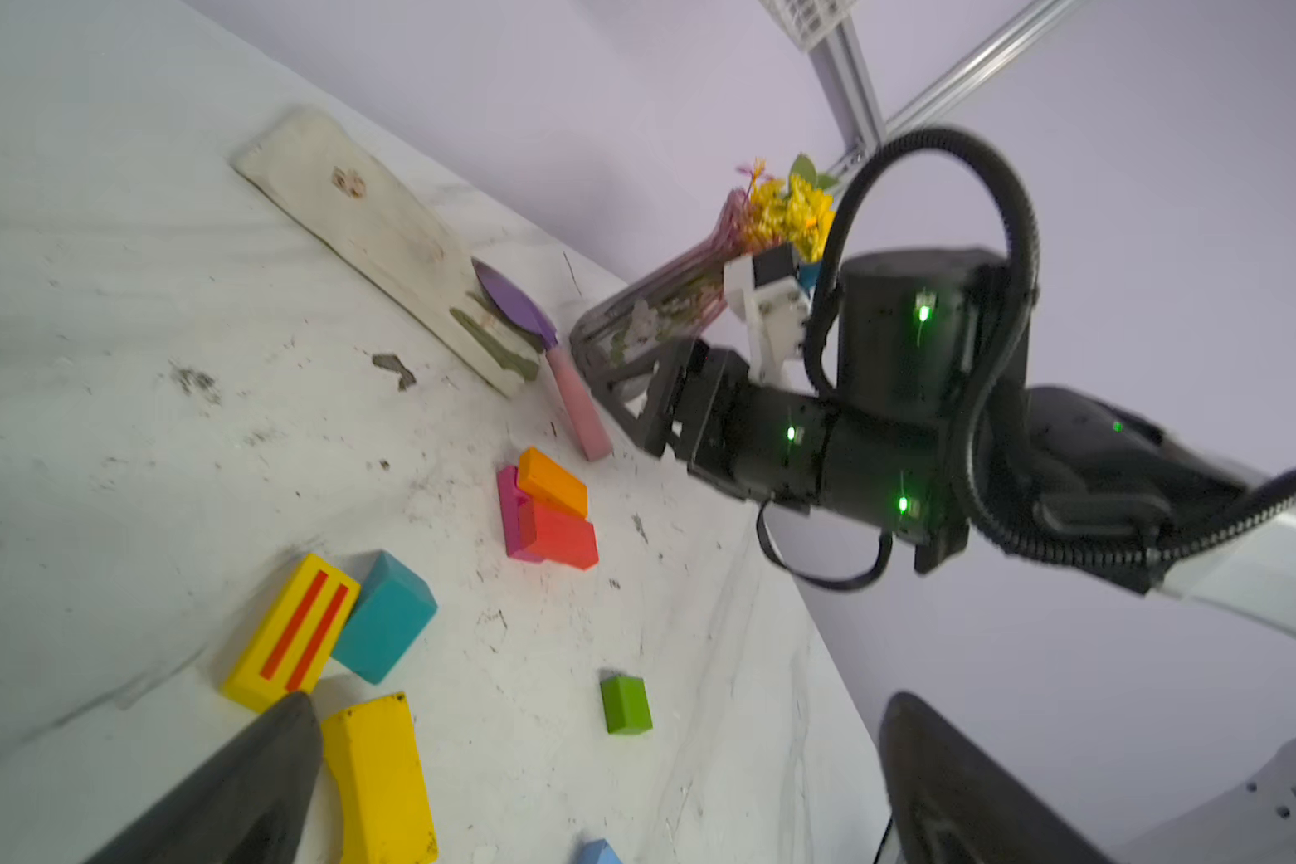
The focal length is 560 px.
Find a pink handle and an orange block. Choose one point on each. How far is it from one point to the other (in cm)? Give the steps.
Pink handle: at (578, 402), depth ≈ 49.4 cm
Orange block: at (545, 482), depth ≈ 38.4 cm
Gap across the image ≈ 5.5 cm
Depth gap = 49.4 - 38.4 = 11.0 cm
Distance = sqrt(gap across the image^2 + depth gap^2) = sqrt(5.5^2 + 11.0^2) = 12.3 cm
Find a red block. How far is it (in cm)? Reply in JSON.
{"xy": [562, 537], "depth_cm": 37.0}
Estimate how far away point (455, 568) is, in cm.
32.6
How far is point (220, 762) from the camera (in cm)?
7.7
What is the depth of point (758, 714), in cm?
51.1
